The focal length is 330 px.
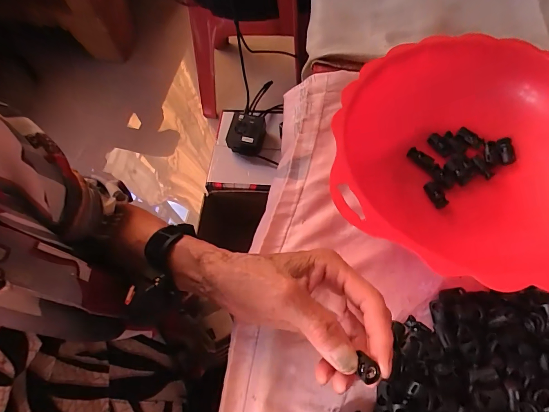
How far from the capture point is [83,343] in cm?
28.8

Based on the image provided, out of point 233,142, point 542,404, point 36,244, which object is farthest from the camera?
point 233,142

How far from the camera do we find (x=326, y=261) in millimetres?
231

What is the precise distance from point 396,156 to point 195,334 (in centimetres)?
31.2

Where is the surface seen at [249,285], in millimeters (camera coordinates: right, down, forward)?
(-17, 54, 222)

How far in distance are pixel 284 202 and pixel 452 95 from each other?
0.684 feet

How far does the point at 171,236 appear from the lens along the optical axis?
0.308m

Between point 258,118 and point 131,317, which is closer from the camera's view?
point 131,317

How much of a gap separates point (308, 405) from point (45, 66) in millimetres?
1501

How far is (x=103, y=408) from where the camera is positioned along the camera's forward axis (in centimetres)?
27.9

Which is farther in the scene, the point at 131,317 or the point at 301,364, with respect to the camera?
the point at 131,317

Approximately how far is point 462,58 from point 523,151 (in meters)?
0.111

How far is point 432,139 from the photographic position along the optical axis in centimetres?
34.7

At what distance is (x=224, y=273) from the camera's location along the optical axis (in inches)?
9.44

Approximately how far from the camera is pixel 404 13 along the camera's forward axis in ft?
1.436

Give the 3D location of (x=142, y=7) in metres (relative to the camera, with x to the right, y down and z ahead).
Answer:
(-0.379, -0.569, 0.940)

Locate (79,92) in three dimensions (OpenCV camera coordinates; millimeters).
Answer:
(-790, -462, 1329)

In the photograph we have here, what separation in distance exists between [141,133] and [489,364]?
1.623 metres

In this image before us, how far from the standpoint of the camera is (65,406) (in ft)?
0.870

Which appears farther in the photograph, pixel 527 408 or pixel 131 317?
pixel 131 317

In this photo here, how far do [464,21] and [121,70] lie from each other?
115.3 centimetres

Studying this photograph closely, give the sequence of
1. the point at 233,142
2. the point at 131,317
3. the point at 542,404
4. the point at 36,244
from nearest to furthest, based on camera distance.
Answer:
the point at 542,404, the point at 36,244, the point at 131,317, the point at 233,142

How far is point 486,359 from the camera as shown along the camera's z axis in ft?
0.788
